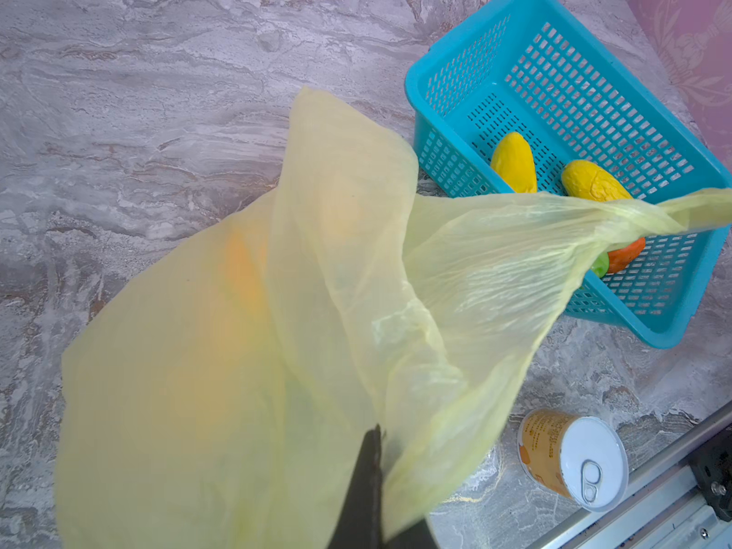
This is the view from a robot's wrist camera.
How far apart, point to point, are the surface at <681, 358> and the surface at <181, 159>?
=> 66.7cm
I'd like to know which is nearer the camera: the surface at <181, 159> or the surface at <632, 163>.
=> The surface at <181, 159>
Camera distance of the surface at <562, 183>?
=> 42.6cm
